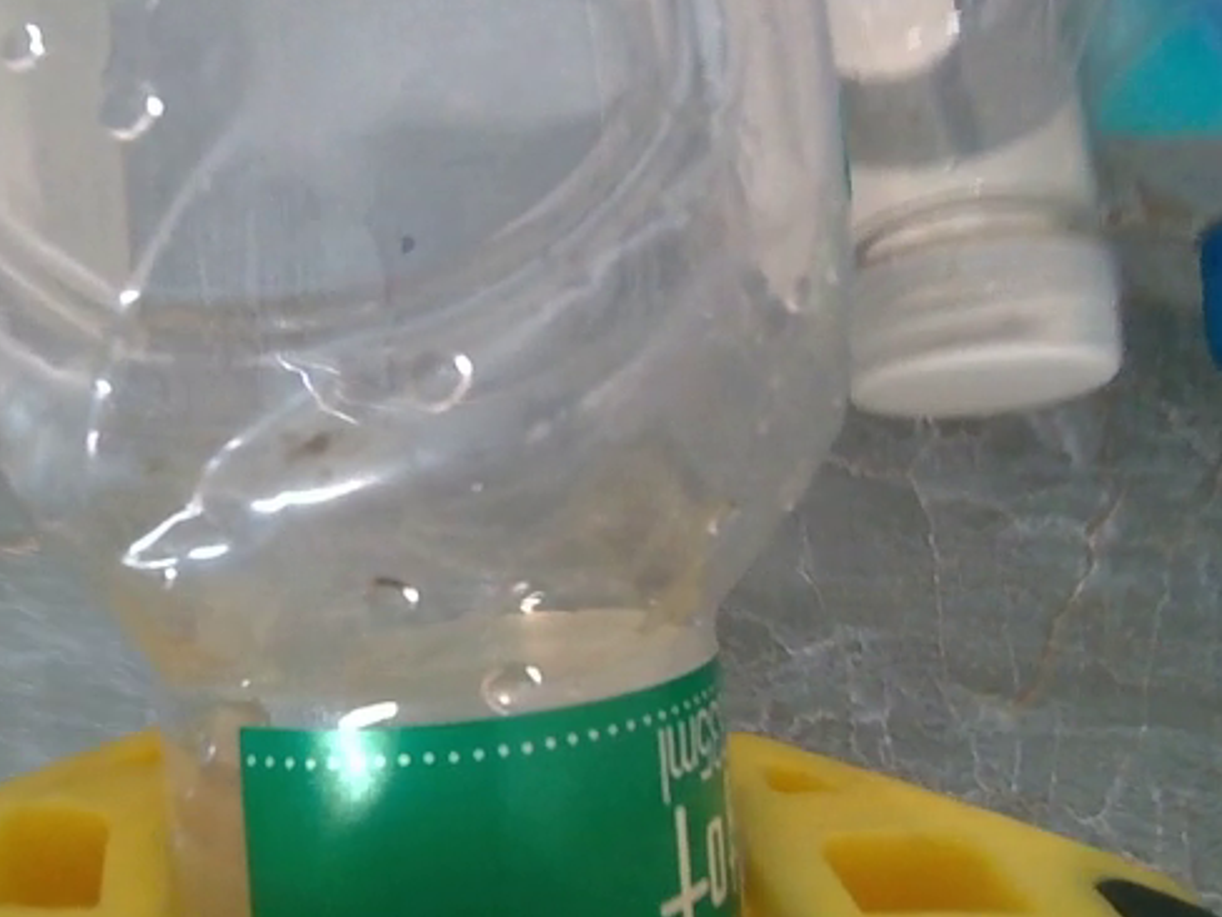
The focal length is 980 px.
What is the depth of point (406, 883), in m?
0.055
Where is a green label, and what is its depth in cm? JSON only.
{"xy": [512, 863], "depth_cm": 5.6}
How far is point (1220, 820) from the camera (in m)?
0.157
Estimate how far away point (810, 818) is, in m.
0.072
